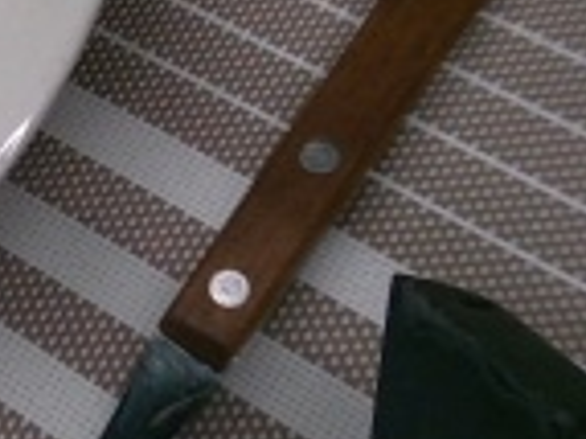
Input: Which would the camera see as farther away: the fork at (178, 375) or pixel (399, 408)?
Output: the fork at (178, 375)
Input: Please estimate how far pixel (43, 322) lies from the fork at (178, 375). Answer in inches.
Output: 1.0 in
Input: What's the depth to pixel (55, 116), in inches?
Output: 6.5 in
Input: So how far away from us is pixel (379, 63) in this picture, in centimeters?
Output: 16.4 cm
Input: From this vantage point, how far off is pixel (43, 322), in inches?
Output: 5.9 in
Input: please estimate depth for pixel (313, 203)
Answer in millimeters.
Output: 153 mm
